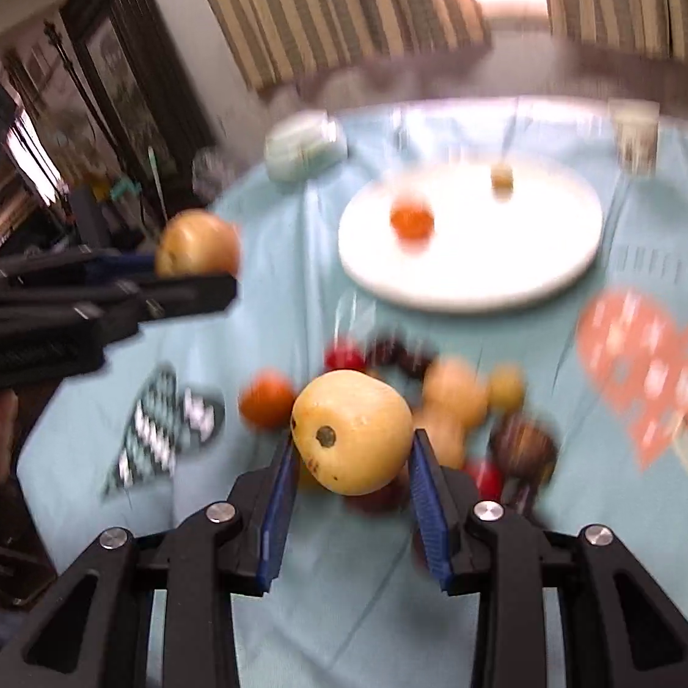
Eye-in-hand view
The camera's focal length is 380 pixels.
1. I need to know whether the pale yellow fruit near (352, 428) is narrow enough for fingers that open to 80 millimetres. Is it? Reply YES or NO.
YES
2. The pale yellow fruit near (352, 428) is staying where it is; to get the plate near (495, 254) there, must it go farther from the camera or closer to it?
Closer
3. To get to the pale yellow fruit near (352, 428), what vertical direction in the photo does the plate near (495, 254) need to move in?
Down
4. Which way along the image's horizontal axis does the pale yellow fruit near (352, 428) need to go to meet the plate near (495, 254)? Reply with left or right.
Right
